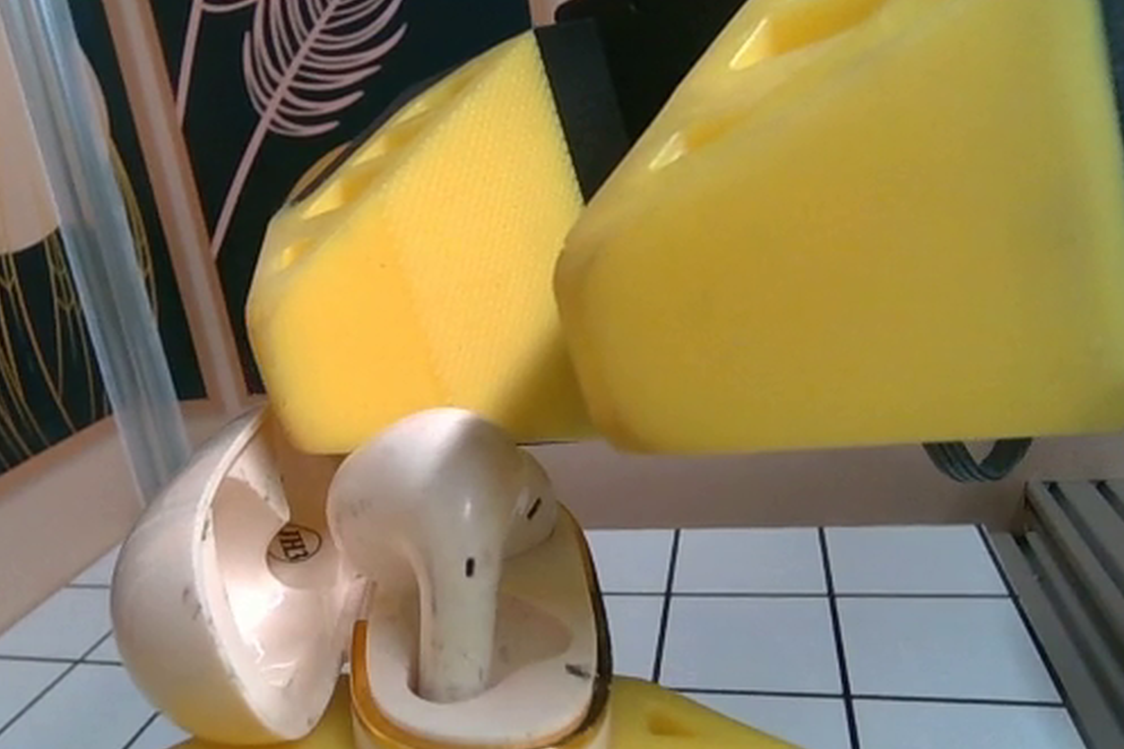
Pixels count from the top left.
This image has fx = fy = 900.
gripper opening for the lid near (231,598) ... 0.8 in
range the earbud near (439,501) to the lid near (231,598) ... 0.7 in
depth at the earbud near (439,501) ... 2.8 in
